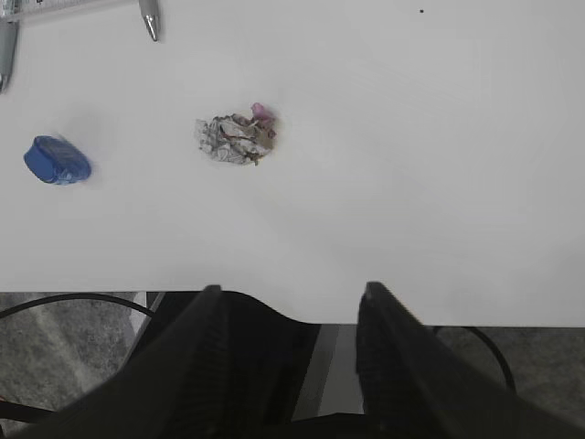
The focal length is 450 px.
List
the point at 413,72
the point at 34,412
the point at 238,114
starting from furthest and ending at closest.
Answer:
1. the point at 34,412
2. the point at 238,114
3. the point at 413,72

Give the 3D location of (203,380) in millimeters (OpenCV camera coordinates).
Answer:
(-18, 36, 91)

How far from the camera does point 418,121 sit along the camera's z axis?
29.4 cm

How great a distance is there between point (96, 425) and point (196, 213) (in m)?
0.276

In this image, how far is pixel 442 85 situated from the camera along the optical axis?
0.289 m

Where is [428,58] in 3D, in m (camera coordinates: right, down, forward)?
(0.086, -0.092, 0.288)

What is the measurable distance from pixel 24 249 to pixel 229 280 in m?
0.174

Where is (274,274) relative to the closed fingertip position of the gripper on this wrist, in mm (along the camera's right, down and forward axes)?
(-13, 27, 206)

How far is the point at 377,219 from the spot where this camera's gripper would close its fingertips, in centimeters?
19.6

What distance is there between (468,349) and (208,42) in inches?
38.87

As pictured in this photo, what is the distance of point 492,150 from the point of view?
0.945 ft

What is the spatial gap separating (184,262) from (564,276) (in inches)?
10.27

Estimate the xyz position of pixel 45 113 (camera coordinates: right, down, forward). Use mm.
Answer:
(-191, -68, 347)

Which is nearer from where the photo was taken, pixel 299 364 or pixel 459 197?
pixel 459 197

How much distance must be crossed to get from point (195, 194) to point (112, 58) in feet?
0.378

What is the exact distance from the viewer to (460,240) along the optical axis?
29.9 cm

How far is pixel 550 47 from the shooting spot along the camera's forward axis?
0.898 ft

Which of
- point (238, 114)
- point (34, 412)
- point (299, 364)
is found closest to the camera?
point (238, 114)

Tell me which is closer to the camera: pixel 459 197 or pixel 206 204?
pixel 459 197

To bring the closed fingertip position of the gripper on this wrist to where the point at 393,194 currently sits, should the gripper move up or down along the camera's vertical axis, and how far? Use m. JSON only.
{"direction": "up", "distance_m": 0.031}

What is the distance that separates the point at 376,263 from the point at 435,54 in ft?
0.469

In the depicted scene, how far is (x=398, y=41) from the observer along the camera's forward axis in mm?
291

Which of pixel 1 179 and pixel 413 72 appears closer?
pixel 413 72

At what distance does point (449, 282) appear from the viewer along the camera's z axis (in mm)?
303

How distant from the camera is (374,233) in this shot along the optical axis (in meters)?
0.309

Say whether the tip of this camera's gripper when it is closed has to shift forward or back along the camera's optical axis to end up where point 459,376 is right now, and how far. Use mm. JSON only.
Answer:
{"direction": "back", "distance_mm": 46}

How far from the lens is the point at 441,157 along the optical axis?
0.966 ft
